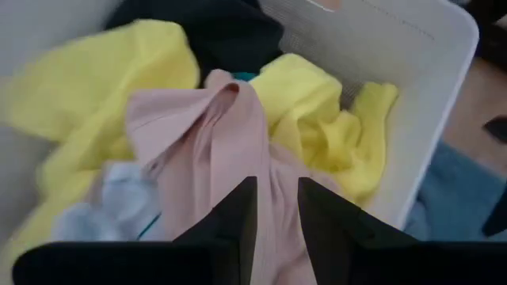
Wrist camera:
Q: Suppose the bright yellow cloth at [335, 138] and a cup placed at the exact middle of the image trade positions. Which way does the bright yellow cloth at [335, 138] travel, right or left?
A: Left
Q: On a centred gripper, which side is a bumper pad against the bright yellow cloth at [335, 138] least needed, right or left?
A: Left
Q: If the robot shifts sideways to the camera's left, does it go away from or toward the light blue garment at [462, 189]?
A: Away from
